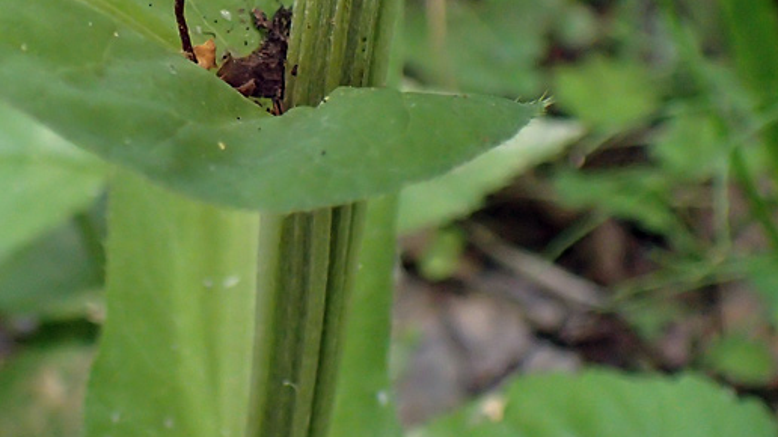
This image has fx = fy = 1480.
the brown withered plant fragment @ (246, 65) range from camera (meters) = 0.16
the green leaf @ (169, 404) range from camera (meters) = 0.19
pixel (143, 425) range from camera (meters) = 0.19
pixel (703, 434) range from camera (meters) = 0.22
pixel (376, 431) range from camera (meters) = 0.20
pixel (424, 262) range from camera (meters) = 0.36
